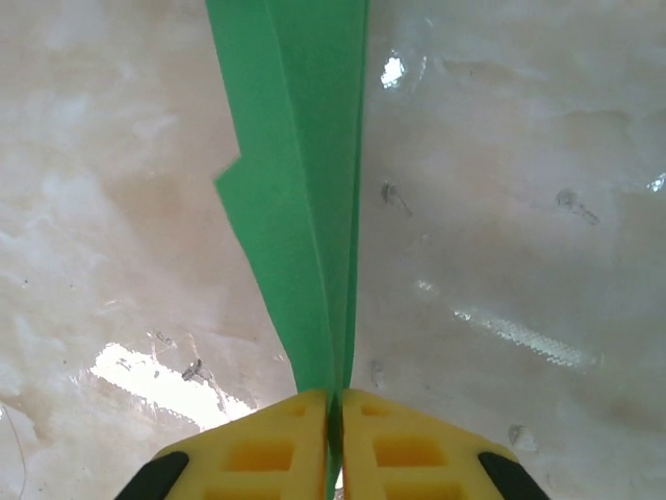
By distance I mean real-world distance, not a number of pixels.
Report the point-to-point distance between the spot at pixel [374, 213] and the spot at pixel [368, 463]. Round it. Write numbers in words.
=> eight centimetres
Of the spot at pixel [368, 463] and the spot at pixel [207, 69], which has the smaller depth?
=> the spot at pixel [368, 463]
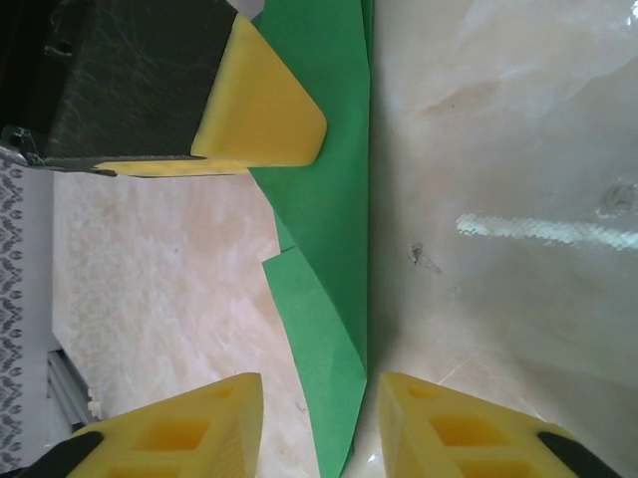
Report the point-to-point distance between the spot at pixel [600, 436] and the spot at pixel [32, 21]. Round it. Write numbers in words.
=> fifteen centimetres
Of the spot at pixel [600, 436] and the spot at pixel [14, 284], which has the smaller depth?
=> the spot at pixel [600, 436]
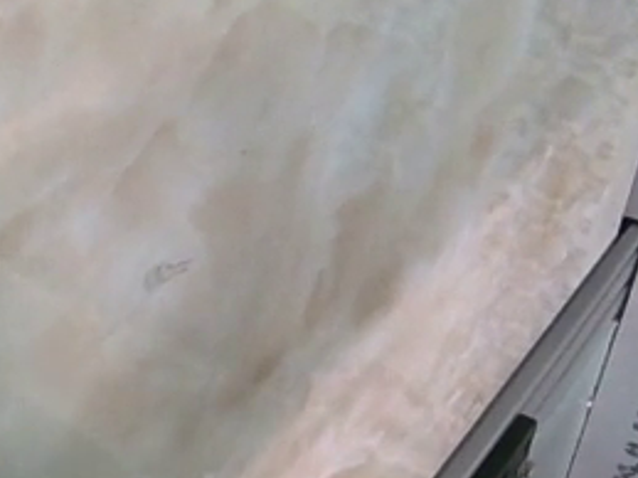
Report the point-to-point distance between the spot at pixel [67, 474] and the spot at pixel [424, 267]. Round it. Write numbers in words.
=> seventeen centimetres
Of the spot at pixel [631, 324] and the spot at pixel [555, 25], which has the smaller depth?
=> the spot at pixel [555, 25]
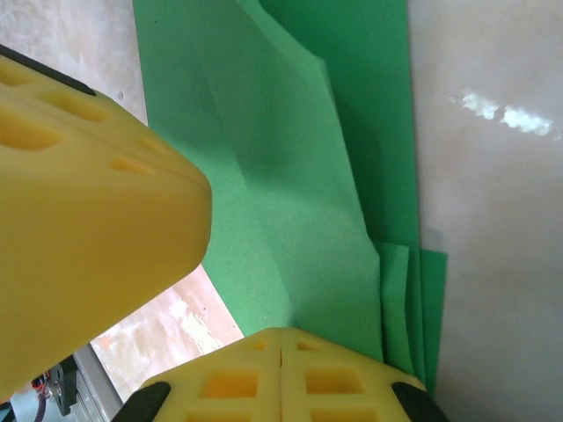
Report the point-to-point distance between the spot at pixel [153, 135] and the spot at pixel [186, 24]. Round it. Write numbers in words.
=> five centimetres
Of the spot at pixel [24, 20] and the spot at pixel [314, 54], which has the smaller depth?
=> the spot at pixel [314, 54]
